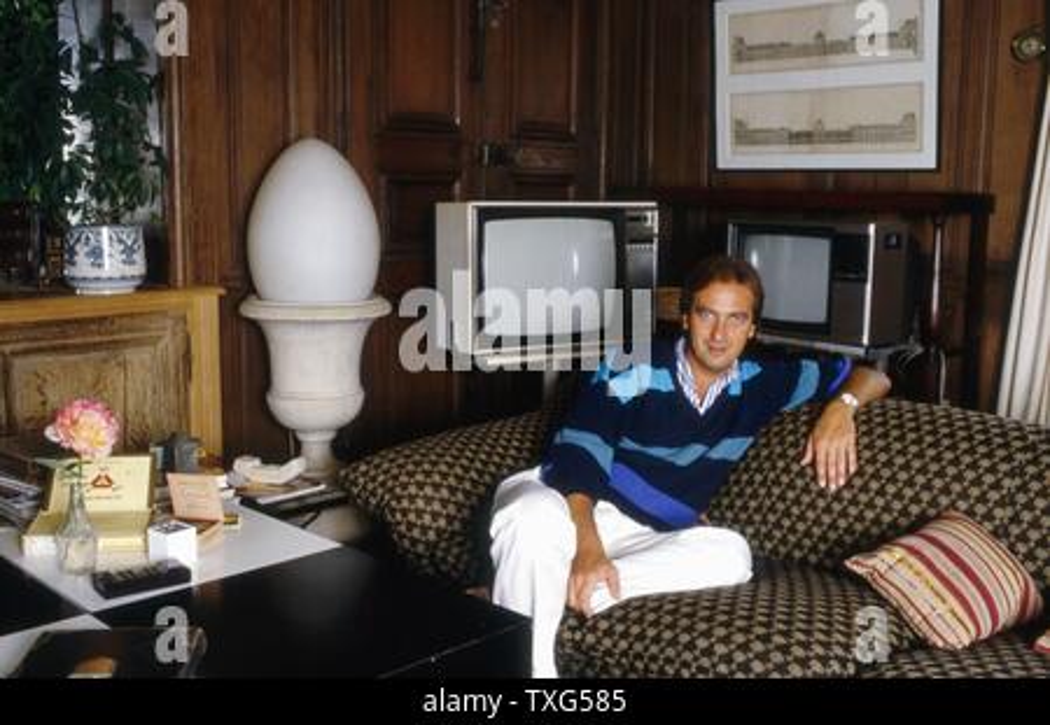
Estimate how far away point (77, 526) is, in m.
1.71
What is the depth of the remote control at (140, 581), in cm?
165.4
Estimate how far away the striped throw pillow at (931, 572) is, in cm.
191.5
